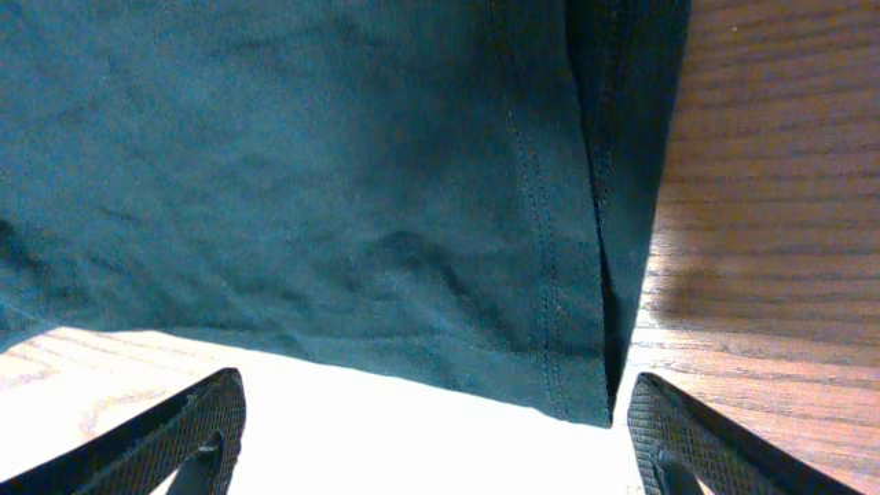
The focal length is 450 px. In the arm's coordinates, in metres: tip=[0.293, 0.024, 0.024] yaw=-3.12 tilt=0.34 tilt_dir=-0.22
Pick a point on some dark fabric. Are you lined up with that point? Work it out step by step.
Dark fabric: pixel (307, 172)
Going straight down, the gripper lands at: (476, 330)
Gap right in the image ≈ -0.053 m
Gap up in the image ≈ 0.040 m
Image right, in the arm's axes = (cos(yaw), sin(yaw)) = (cos(-3.12), sin(-3.12)) = (-1.000, -0.022)
Image up, in the arm's axes = (-sin(yaw), cos(yaw)) = (0.022, -1.000)
Move = gap right × image right + gap up × image up = -0.053 × (-1.000, -0.022) + 0.040 × (0.022, -1.000) = (0.054, -0.039) m
New position = tip + move = (0.293, 0.024) + (0.054, -0.039) = (0.347, -0.015) m
Length of the move = √(0.054² + (-0.039)²) = 0.067 m
Lined up (within 0.02 m)? 0.067 ≥ 0.02, so no
